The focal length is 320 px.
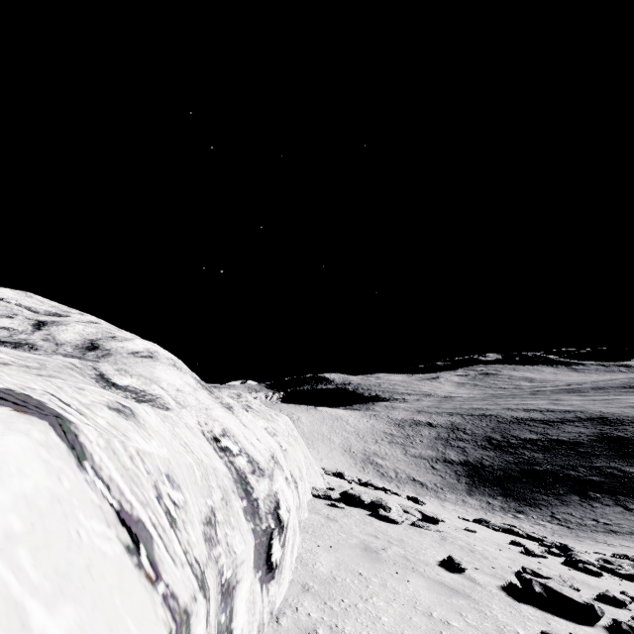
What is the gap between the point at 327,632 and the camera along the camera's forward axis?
3.62 metres

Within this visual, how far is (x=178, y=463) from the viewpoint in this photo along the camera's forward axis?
8.54 ft

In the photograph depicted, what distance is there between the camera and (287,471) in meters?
5.39

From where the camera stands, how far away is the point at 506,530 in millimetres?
17016

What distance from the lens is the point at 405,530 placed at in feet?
31.5

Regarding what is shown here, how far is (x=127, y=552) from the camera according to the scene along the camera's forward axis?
1466 mm

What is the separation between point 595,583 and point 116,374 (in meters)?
12.5

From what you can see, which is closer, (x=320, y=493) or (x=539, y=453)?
(x=320, y=493)

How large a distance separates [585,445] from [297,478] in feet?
279

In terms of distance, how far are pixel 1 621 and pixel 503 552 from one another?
13.2m

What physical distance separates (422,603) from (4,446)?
6.02 m

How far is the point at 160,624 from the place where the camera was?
1.38m

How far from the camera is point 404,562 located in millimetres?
6594

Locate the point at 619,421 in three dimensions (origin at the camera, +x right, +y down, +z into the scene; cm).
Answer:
(7381, 2549, 7731)

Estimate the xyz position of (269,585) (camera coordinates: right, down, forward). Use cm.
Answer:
(-54, 311, 367)

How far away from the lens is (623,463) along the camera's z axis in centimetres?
5506

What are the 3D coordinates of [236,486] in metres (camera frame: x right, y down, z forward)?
(-0.93, 1.96, 3.66)

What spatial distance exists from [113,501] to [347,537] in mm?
7450

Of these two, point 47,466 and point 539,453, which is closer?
point 47,466

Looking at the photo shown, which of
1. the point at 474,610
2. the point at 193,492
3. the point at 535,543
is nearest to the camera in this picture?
the point at 193,492

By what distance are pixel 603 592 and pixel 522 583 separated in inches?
97.6

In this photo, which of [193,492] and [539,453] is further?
[539,453]

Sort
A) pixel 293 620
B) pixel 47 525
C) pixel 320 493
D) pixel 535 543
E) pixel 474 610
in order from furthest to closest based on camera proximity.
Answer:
1. pixel 535 543
2. pixel 320 493
3. pixel 474 610
4. pixel 293 620
5. pixel 47 525
